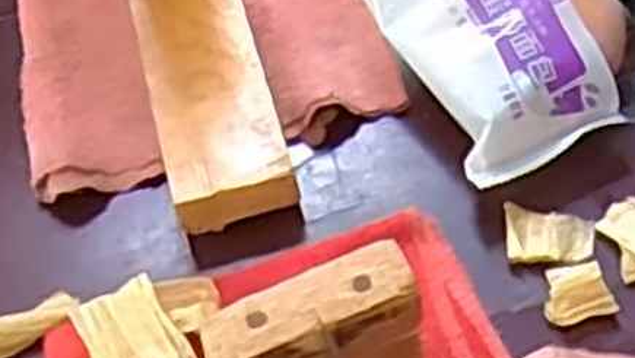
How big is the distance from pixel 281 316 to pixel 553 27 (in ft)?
0.589

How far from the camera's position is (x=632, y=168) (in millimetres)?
412

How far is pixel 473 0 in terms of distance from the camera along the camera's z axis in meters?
0.418

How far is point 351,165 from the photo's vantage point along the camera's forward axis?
0.428m

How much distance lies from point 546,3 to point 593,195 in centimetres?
7.8

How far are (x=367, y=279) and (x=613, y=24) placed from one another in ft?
0.601

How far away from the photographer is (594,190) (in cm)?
40.7

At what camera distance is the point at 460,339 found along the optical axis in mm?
373

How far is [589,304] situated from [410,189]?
0.085m

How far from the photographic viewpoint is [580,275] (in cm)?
38.0

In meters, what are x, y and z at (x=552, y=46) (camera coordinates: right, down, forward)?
(0.091, -0.052, 0.407)

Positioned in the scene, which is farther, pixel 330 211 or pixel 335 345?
pixel 330 211

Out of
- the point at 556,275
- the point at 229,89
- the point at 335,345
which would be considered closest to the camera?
the point at 335,345

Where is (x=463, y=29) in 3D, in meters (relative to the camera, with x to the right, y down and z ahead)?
(0.058, -0.059, 0.417)

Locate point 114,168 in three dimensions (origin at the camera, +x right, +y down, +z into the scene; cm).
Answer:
(-7.9, -0.4, 43.4)

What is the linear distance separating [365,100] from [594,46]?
3.80 inches

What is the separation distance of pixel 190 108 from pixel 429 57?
0.096m

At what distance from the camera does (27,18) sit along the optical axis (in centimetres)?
48.0

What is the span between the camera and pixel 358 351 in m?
0.307

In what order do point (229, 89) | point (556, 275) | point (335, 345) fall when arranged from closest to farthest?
point (335, 345), point (556, 275), point (229, 89)

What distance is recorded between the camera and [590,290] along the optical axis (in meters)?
0.376

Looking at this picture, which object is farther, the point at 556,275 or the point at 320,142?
the point at 320,142

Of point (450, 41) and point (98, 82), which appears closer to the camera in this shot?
point (450, 41)
